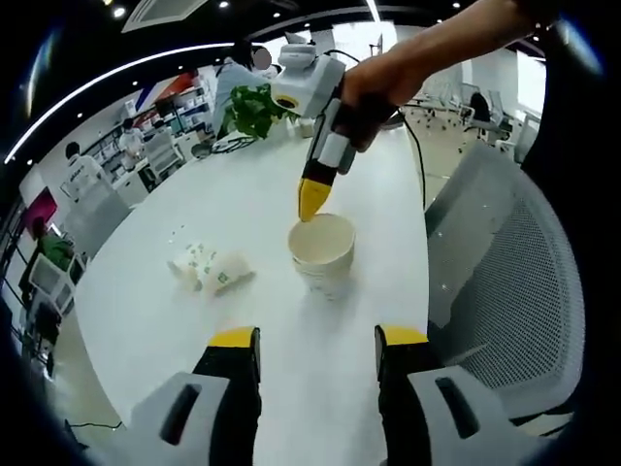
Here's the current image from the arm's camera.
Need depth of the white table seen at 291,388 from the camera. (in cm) 19.9 centimetres
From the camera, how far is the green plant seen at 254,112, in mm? 660 millimetres
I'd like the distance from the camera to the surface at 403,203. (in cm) 41.1 centimetres
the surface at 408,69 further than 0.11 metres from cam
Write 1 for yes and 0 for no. 1
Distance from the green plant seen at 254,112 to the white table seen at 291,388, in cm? 82.4 centimetres
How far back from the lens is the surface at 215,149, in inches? 39.7 inches
